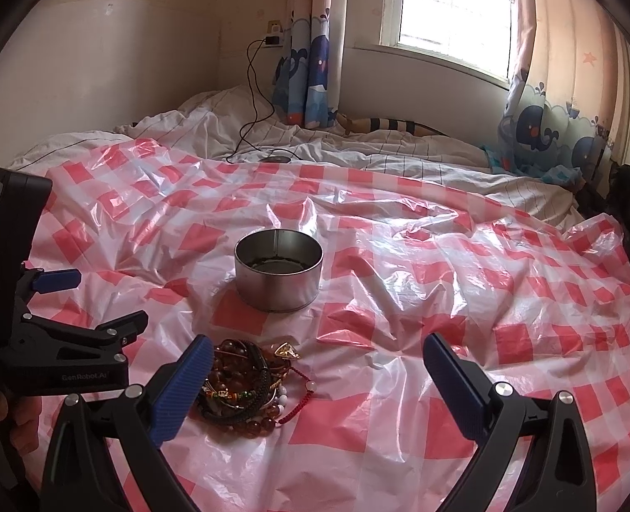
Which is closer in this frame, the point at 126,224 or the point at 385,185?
the point at 126,224

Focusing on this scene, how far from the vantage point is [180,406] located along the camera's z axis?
0.072 metres

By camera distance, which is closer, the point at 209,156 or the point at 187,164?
the point at 187,164

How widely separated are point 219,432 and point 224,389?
1.45 inches

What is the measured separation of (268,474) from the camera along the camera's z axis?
0.126 m

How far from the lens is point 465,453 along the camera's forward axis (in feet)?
0.449

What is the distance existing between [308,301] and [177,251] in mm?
203

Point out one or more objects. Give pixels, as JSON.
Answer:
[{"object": "round metal tin", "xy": [278, 274]}]

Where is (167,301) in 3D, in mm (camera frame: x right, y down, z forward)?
(-171, 52, 257)

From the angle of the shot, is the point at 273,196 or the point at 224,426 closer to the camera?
the point at 224,426

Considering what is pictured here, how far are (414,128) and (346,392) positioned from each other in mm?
1053

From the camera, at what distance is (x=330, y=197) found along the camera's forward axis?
46.7cm

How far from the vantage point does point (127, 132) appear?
51.4 centimetres

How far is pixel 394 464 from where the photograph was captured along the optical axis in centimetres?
12.6

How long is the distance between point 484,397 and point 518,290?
0.339 m

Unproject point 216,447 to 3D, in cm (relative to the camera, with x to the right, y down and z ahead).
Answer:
(-7.5, 14.1, 14.1)

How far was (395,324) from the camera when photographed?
25.5cm

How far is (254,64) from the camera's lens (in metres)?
0.907
